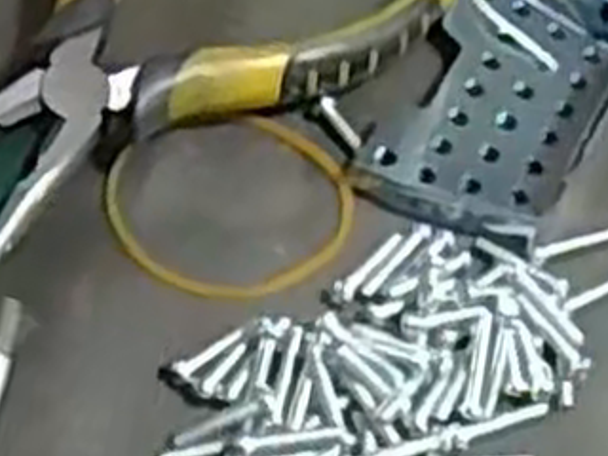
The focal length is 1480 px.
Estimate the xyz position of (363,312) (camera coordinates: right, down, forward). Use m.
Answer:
(0.013, 0.018, 0.331)

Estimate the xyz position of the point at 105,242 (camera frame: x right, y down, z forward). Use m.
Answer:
(-0.045, 0.003, 0.336)

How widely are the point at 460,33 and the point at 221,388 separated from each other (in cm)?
11.3

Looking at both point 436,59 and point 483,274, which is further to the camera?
point 436,59

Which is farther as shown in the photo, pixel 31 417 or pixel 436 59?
pixel 436 59

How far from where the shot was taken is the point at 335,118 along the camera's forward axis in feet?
1.17

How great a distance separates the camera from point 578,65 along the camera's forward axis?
367mm

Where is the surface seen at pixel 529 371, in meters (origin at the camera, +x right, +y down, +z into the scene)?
(0.048, 0.030, 0.323)

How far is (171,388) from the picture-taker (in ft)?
1.04

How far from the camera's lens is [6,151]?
1.079 feet

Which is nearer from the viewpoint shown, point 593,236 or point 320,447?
point 320,447

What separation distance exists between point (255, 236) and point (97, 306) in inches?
1.58

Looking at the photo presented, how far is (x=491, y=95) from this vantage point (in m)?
0.36

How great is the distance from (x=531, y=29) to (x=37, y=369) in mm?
150

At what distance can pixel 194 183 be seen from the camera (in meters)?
0.35

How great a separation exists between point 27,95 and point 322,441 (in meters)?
0.10

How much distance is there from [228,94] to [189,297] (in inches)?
1.92

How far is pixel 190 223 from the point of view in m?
0.34

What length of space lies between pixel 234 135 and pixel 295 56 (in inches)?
0.98

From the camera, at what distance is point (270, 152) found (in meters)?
0.35

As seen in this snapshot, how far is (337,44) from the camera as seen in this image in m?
0.35
